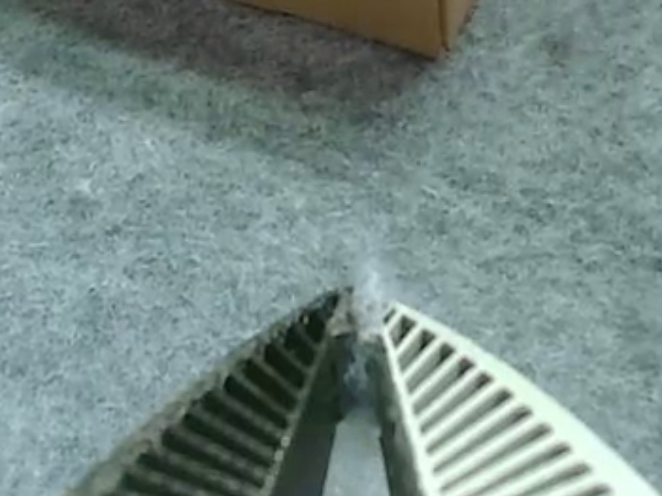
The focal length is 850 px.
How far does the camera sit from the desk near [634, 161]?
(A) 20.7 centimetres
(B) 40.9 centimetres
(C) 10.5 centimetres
A
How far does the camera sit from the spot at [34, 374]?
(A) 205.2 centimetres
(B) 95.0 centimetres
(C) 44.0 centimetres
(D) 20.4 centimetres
D
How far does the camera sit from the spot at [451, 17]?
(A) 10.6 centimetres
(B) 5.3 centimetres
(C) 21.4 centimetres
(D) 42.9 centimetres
C
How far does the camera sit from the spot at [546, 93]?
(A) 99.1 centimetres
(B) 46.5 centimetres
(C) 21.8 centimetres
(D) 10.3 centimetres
C
